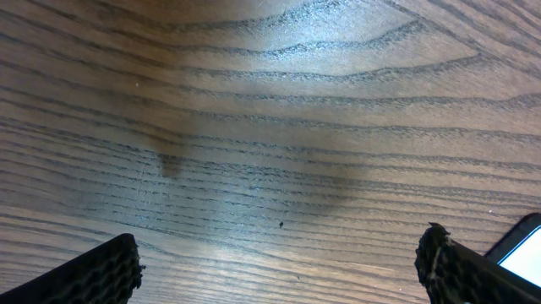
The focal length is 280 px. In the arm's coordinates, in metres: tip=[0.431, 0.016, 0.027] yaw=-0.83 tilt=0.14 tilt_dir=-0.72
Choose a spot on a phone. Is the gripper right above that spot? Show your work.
Phone: at (516, 252)
Where the gripper would land: (258, 194)
Gap right in the picture ≈ 0.152 m
Gap up in the picture ≈ -0.049 m
Picture right, in the arm's axes = (cos(yaw), sin(yaw)) = (cos(-0.83), sin(-0.83)) = (0.675, -0.738)
Picture up, in the arm's axes = (-sin(yaw), cos(yaw)) = (0.738, 0.675)
Move = gap right · picture right + gap up · picture up = 0.152 · (0.675, -0.738) + (-0.049) · (0.738, 0.675) = (0.066, -0.145) m
Goal = tip + move = (0.431, 0.016) + (0.066, -0.145) = (0.497, -0.129) m
Length of the move = √(0.066² + (-0.145)²) = 0.159 m
Lined up (within 0.02 m)? 0.159 ≥ 0.02, so no
